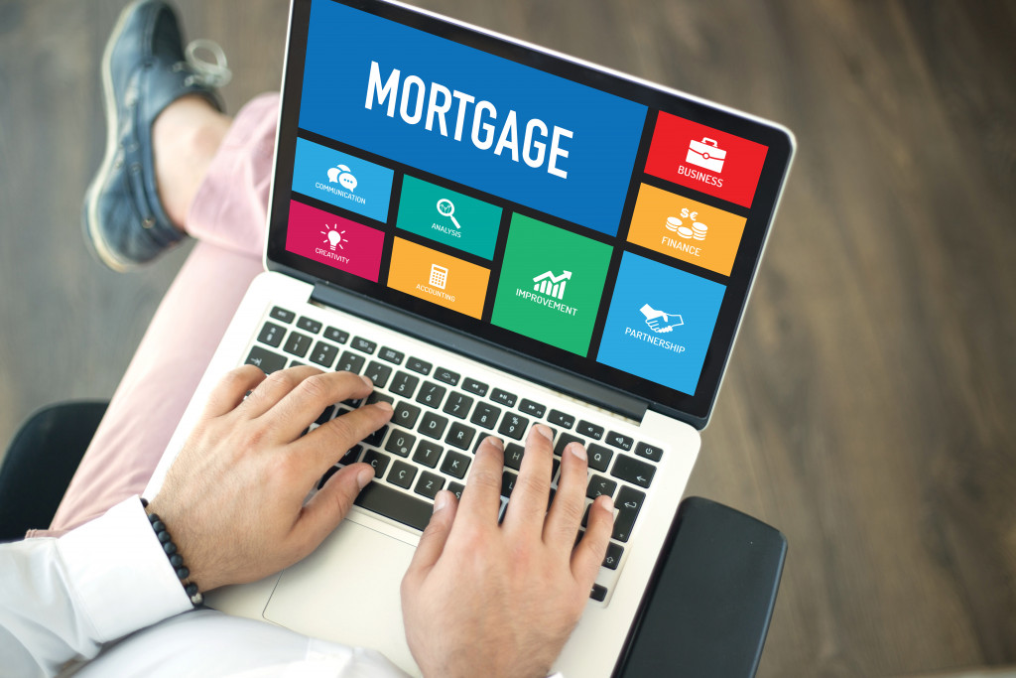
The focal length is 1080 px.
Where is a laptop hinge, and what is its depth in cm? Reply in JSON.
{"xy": [480, 350], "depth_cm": 73.2}
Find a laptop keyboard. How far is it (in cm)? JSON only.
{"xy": [452, 428], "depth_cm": 71.3}
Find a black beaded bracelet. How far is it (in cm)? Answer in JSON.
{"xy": [174, 557], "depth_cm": 65.0}
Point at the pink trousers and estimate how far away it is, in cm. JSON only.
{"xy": [181, 323], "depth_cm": 82.9}
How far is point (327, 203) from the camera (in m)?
0.719
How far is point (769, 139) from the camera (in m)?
0.627
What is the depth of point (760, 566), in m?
0.703
